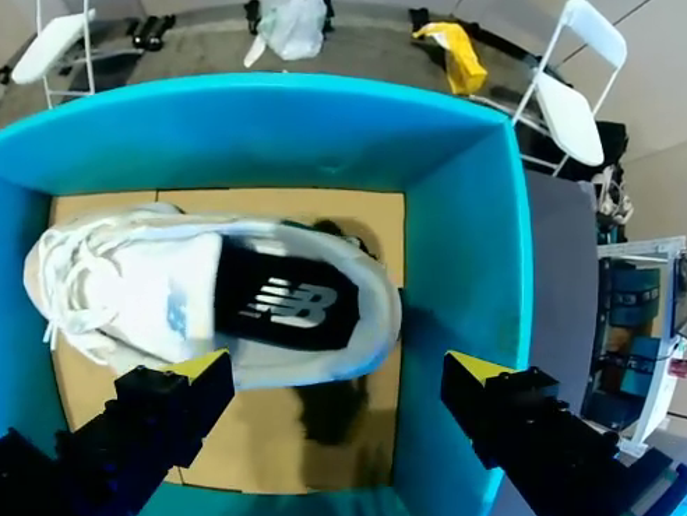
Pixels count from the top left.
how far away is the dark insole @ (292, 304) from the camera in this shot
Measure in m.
That's 0.183 meters.

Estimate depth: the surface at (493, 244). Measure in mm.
That's 129 millimeters.

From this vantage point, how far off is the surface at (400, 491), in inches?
8.2 inches, roughly.

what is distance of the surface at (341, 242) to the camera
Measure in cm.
Depth: 13.8 centimeters.

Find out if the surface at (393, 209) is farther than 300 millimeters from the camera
no

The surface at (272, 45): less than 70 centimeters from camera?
no

